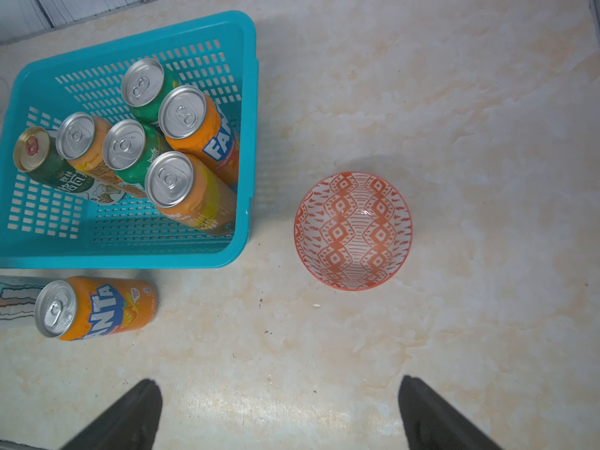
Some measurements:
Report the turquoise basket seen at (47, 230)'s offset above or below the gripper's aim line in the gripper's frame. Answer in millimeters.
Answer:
down: 60 millimeters
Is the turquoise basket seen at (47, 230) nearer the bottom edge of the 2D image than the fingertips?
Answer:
nope
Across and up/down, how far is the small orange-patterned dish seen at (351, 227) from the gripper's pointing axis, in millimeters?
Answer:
right: 81 millimeters / down: 34 millimeters
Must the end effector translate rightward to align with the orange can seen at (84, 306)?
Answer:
nope
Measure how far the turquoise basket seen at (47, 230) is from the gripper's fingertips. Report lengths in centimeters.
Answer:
around 42.3 centimeters
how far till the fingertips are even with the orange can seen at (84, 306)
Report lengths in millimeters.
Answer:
around 136 millimeters
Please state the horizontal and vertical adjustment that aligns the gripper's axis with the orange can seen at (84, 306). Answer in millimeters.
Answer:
left: 202 millimeters / down: 85 millimeters
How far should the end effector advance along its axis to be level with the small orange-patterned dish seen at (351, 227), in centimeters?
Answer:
around 20.9 centimeters
